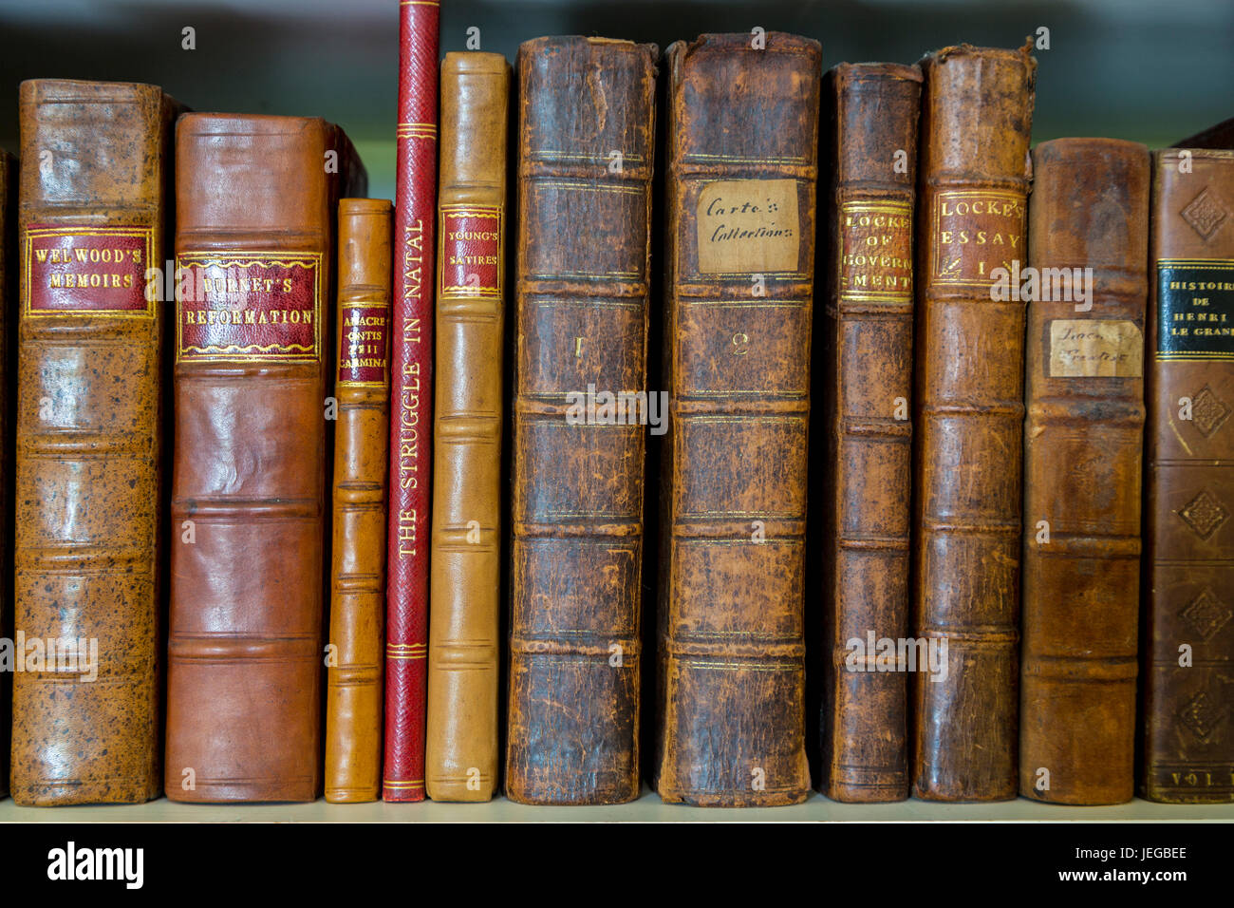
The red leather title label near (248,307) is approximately 39mm in width.
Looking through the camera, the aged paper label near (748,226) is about 406mm away.
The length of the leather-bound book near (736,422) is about 208mm.
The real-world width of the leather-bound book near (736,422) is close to 35mm.
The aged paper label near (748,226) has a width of 26mm.
